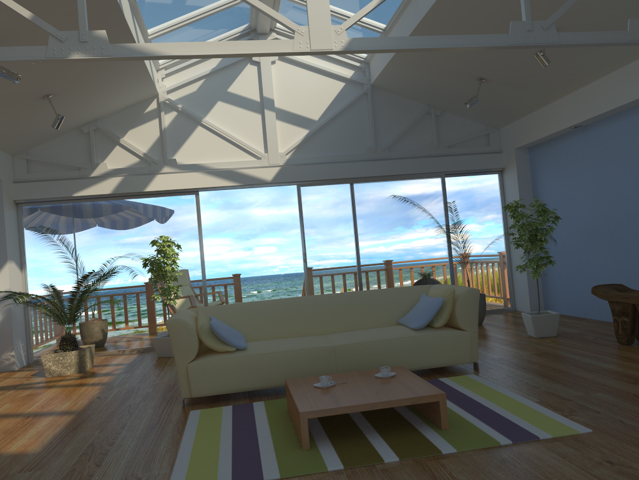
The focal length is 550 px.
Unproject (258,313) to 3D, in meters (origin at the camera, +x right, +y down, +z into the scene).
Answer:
(-0.53, 0.63, 4.75)

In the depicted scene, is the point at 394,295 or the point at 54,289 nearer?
the point at 394,295

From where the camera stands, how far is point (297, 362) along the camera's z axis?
408 cm

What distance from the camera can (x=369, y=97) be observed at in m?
7.49

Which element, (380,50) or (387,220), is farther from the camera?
(387,220)

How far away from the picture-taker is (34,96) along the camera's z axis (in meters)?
5.54

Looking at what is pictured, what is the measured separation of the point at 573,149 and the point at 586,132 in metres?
0.30

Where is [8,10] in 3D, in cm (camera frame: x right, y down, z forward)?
(-226, -167, 403)

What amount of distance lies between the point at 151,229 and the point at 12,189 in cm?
168

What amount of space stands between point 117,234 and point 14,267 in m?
1.22

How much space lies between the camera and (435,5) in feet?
17.0

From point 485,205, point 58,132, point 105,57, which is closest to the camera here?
point 105,57

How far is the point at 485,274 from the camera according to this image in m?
7.73

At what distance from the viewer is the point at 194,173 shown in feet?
23.1

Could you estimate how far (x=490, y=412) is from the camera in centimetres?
322

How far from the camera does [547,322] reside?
18.0 ft

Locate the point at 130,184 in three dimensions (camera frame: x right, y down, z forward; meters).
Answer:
(-2.37, -0.70, 6.93)

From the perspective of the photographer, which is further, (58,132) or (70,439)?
(58,132)

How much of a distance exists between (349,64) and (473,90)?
1.75m

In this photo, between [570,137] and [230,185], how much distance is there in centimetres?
417

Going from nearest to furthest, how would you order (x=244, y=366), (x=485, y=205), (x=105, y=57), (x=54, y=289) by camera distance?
(x=105, y=57) < (x=244, y=366) < (x=54, y=289) < (x=485, y=205)

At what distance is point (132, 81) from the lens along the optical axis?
6.33m

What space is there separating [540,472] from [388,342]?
190 centimetres
